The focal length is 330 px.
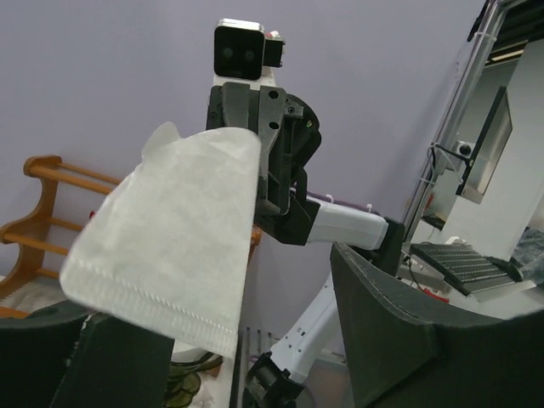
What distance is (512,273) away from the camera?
81.0 centimetres

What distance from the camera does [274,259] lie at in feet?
2.760

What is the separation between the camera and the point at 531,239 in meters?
2.432

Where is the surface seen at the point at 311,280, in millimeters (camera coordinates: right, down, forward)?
(95, 188, 861)

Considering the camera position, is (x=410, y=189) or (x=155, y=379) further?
(x=410, y=189)

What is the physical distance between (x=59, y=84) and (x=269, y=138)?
2.329 feet

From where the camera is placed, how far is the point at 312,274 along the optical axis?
33.69 inches

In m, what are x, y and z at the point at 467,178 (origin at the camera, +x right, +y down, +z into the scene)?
(0.412, -0.062, 0.706)

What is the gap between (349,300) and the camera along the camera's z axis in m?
0.113

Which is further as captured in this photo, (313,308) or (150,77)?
(150,77)

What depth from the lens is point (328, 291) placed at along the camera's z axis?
1.845 ft

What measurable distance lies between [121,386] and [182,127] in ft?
2.391

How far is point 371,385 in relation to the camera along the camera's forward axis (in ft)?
0.293

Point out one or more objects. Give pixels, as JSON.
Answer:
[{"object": "filter", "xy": [170, 238]}]

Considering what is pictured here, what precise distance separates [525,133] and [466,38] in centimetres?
265.4

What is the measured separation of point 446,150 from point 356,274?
28.98 inches

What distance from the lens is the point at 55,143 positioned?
0.749 meters

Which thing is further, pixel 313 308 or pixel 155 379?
pixel 313 308
